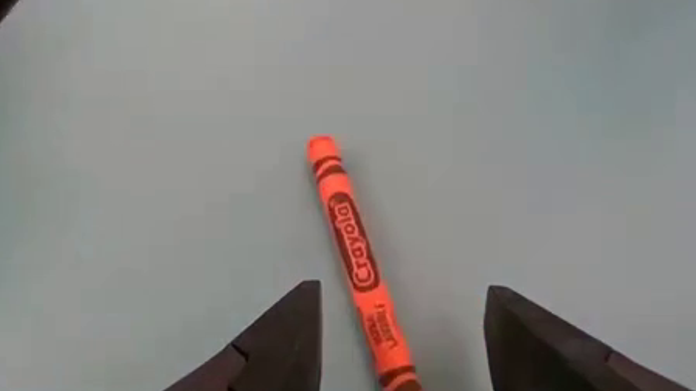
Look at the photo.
| depth at pixel (642, 104) | 15.8 centimeters |
| depth at pixel (279, 283) | 12.8 centimeters |
| depth at pixel (268, 17) | 18.2 centimeters |
